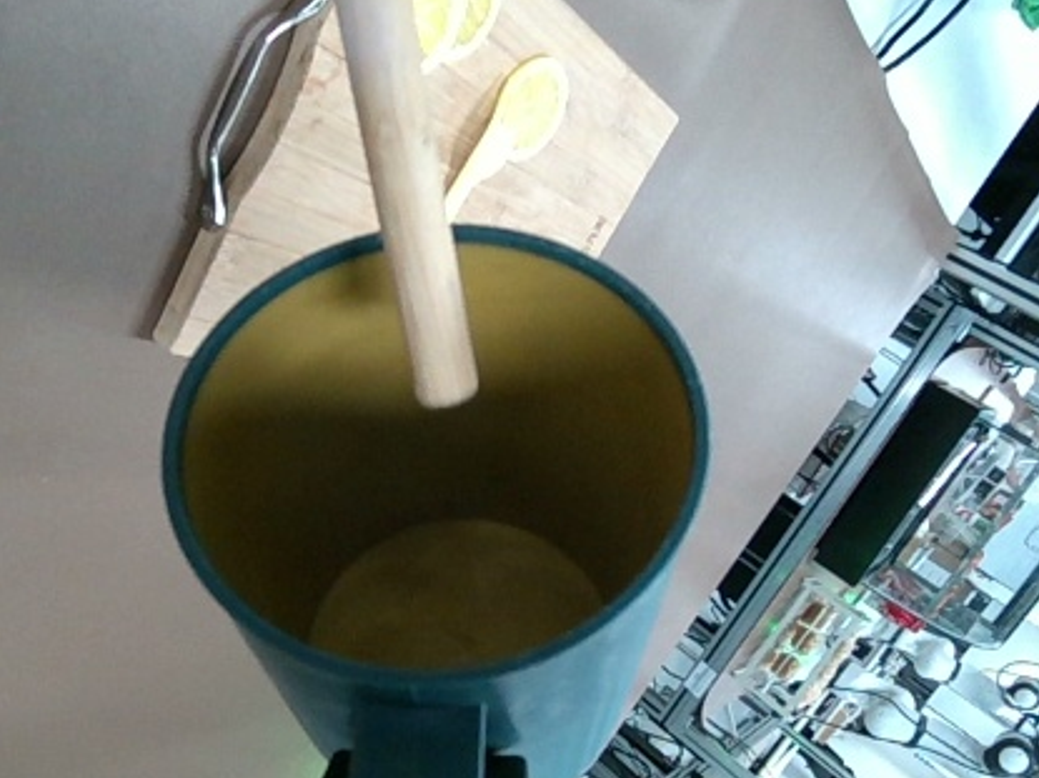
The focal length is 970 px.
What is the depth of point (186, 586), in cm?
59.6
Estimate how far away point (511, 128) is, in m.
0.533
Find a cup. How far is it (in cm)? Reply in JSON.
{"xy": [441, 579], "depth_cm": 20.7}
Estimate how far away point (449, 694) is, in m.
0.128
